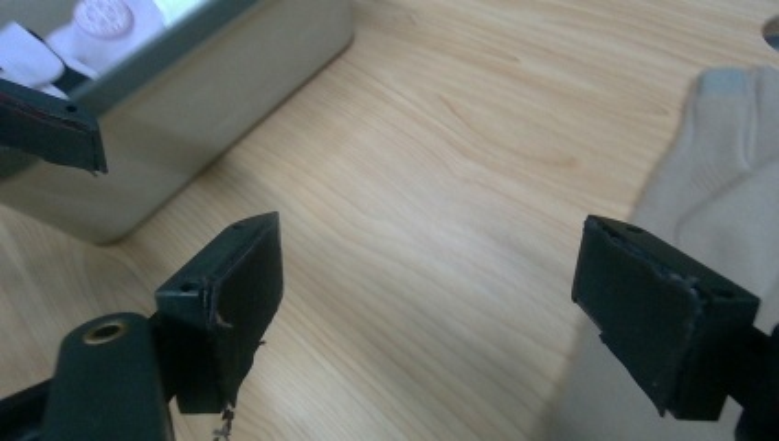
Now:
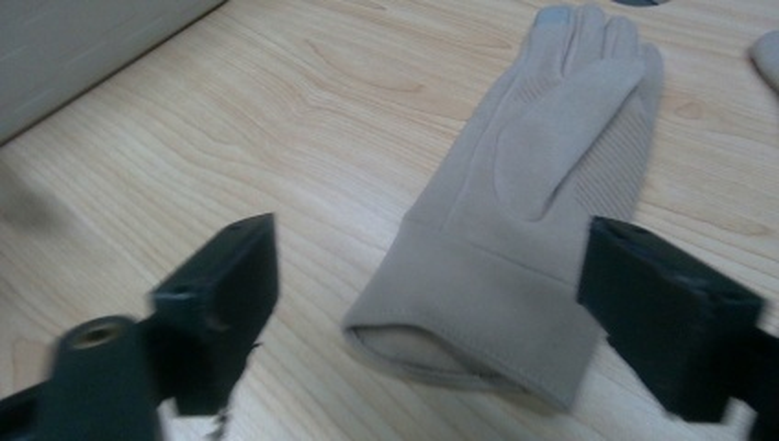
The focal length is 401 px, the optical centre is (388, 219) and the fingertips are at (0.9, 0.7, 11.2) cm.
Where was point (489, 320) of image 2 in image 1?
out of view
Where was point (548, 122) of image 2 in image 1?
[742, 225]
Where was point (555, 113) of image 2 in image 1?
[750, 214]
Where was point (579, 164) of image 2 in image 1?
out of view
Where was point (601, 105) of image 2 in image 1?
out of view
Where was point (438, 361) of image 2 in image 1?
out of view
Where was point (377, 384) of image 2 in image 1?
out of view
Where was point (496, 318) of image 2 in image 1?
out of view
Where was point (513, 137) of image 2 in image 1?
[701, 237]
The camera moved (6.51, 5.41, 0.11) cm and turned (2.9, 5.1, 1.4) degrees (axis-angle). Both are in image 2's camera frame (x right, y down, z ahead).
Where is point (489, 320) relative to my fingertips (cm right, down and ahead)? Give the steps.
In image 1: out of view, so can't triangulate
Depth ≈ 14.4 cm
Right of the camera = (x - centre x) × depth / focal length = (489 - 388) × 14.4 / 401 = 3.6 cm
Down from the camera = (y - centre y) × depth / focal length = (320 - 219) × 14.4 / 401 = 3.6 cm
From the fingertips = (right, down, depth) - fingertips = (3.6, 3.6, 14.4) - (0.9, 0.7, 11.2) = (2.7, 2.9, 3.2) cm
Would the fingertips close on that exact spot? no
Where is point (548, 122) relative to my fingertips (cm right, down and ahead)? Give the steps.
In image 1: (742, 225)
Lens distortion: small
Corrected for the turn = (742, 225) rotated by (-2.9, -5.1, -1.4) degrees = (684, 237)
Shift in x = 684 - 548 = 136 px
Pixels from centre = 684 - 388 = 296 px
Depth = (focal length × move right - pixels from centre × move ahead) / shift = (401 × 6.51 - 296 × 0.11) / 136 = (2610.51 - 32.56) / 136 = 2577.95 / 136 = 19.0 cm
Right of the camera = (x - centre x) × depth / focal length = (548 - 388) × 19.0 / 401 = 7.6 cm
Down from the camera = (y - centre y) × depth / focal length = (122 - 219) × 19.0 / 401 = -4.6 cm
From the fingertips = (right, down, depth) - fingertips = (7.6, -4.6, 19.0) - (0.9, 0.7, 11.2) = (6.7, -5.3, 7.8) cm
Would the fingertips close on that exact spot? no
